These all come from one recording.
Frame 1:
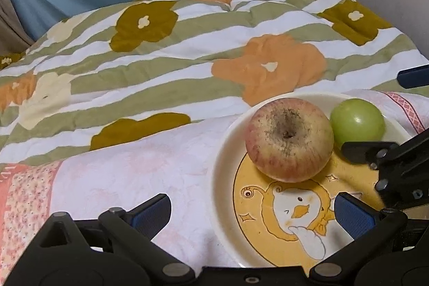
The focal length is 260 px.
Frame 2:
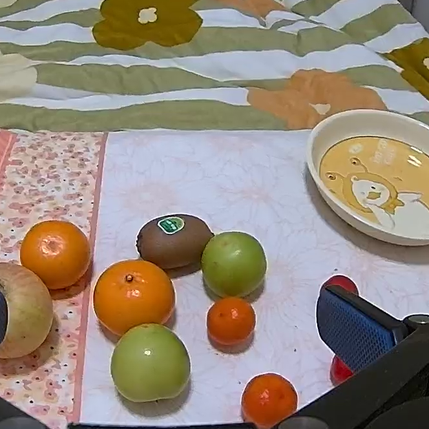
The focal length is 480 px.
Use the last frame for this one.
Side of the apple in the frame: left.
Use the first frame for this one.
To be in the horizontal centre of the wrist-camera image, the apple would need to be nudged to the left.
